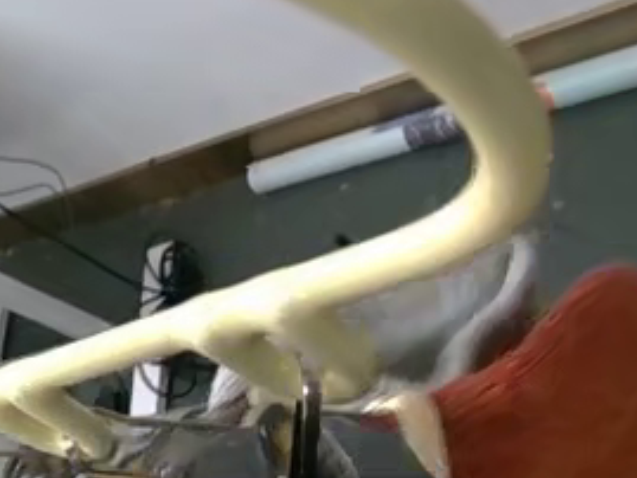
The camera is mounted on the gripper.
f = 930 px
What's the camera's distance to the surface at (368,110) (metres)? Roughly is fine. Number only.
1.33
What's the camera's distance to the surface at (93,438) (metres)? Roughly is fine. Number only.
0.11
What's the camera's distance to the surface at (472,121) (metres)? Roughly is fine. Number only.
0.08
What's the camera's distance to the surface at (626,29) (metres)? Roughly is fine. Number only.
1.15
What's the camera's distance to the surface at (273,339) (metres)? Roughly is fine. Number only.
0.09
